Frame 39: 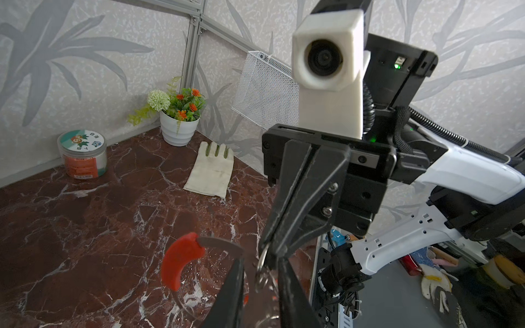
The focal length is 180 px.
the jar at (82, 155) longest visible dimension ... 113 mm
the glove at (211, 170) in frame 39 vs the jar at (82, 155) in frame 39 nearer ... the jar
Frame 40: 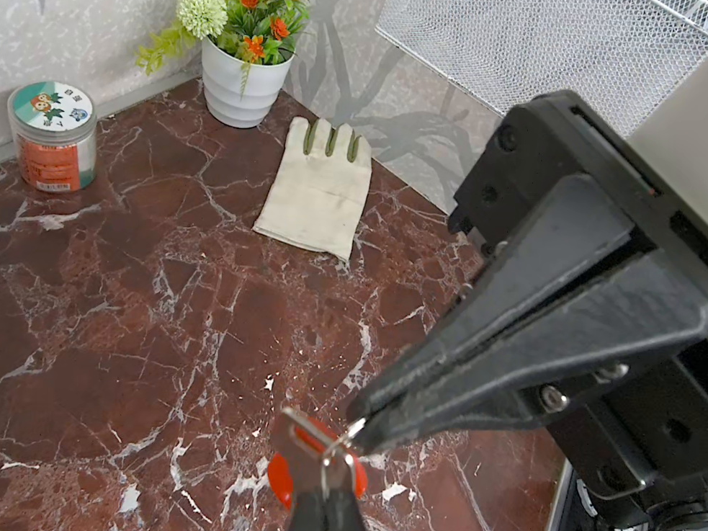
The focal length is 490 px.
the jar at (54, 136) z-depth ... 505 mm
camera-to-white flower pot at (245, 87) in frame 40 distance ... 661 mm
